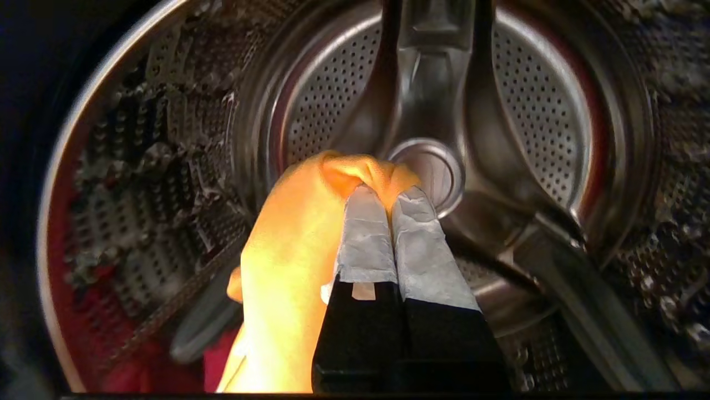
- Camera distance of the drum at (533,139)?
- ~502 millimeters
- Tell me the distance from the viewpoint to pixel (341,106).
- ~545 millimeters
- Is the distance from the camera to pixel (540,85) smaller than the distance from the camera to pixel (323,144)?
- yep
- Is it the case that pixel (320,48) is closer to the camera than pixel (645,110)?
- nope
- So how far away from us is pixel (385,62) in this picture?
- ~503 millimeters
- Can you tell how far pixel (666,113) is from the camera?
- ~387 millimeters
- Quick check: how far is pixel (323,144) from the drum at (533,139)?
- ~306 millimeters
